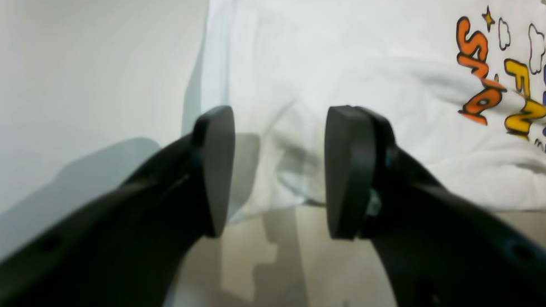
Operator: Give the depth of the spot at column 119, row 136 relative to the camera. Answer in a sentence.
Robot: The depth is 15.1 centimeters.
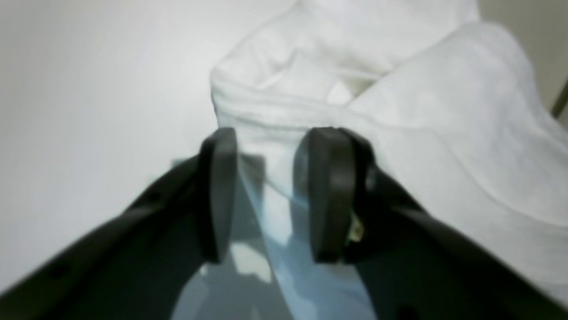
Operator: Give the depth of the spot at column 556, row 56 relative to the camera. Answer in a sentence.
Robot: The depth is 17.9 centimeters.
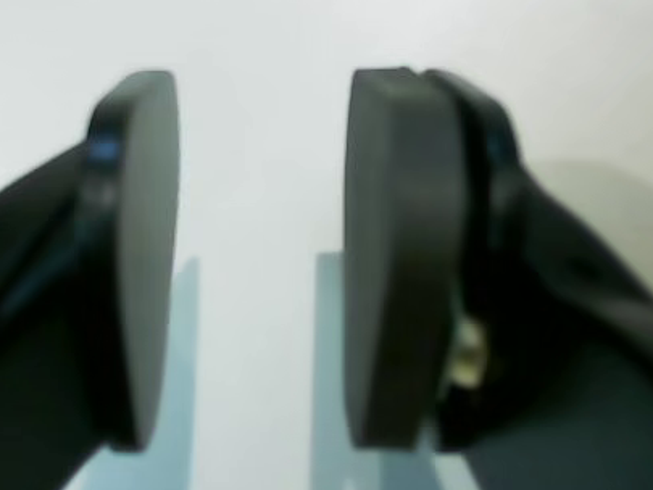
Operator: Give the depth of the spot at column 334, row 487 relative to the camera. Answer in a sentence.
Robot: The depth is 18.1 centimeters.
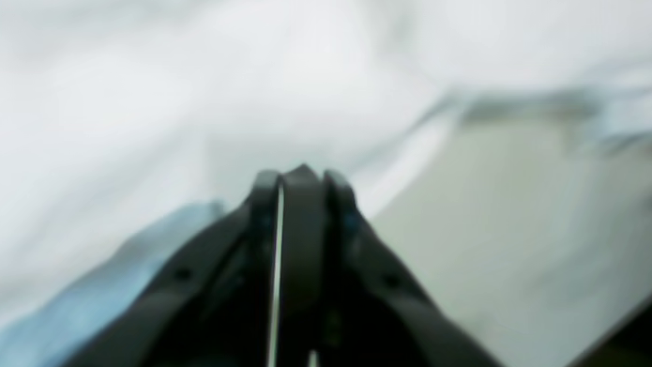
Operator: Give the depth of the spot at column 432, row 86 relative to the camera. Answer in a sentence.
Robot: The depth is 23.3 centimeters.
